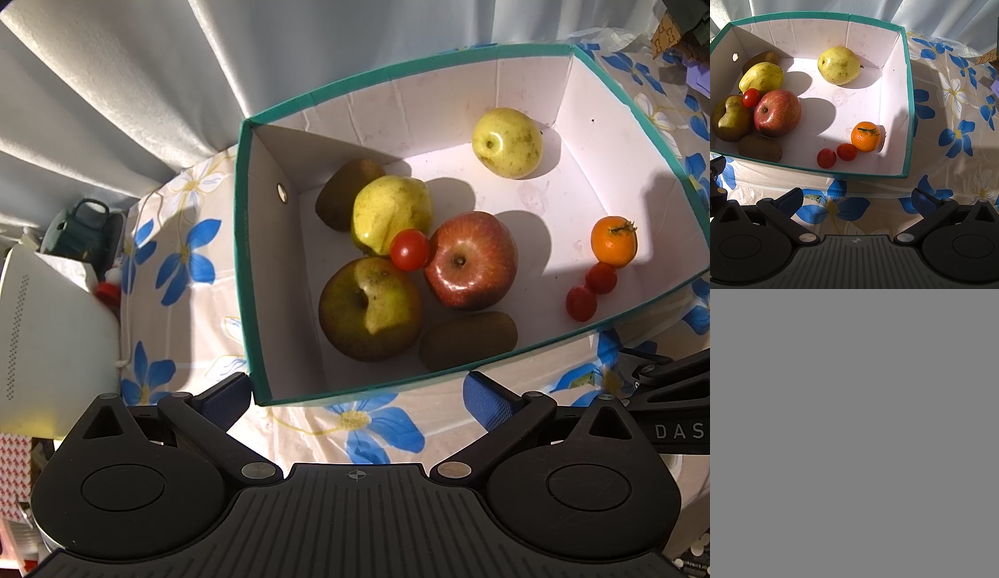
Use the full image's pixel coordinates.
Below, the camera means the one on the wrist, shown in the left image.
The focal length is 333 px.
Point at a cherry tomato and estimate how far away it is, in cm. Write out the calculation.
Location: (409, 250)
Endpoints: (400, 231), (419, 269)
Size in the image = sqrt((419 - 400)^2 + (269 - 231)^2) = 42 px
True size ≈ 2.7 cm
Distance = focal length * true size / size in the image = 333 * 2.7 / 42 = 21.4 cm
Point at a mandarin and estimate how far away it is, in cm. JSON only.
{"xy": [614, 242], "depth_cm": 19.3}
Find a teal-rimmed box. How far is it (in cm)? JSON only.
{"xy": [444, 66], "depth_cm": 20.3}
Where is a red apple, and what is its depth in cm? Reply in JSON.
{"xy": [470, 260], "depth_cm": 20.3}
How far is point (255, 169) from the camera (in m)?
0.225
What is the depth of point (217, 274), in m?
0.314
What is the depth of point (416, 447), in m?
0.222
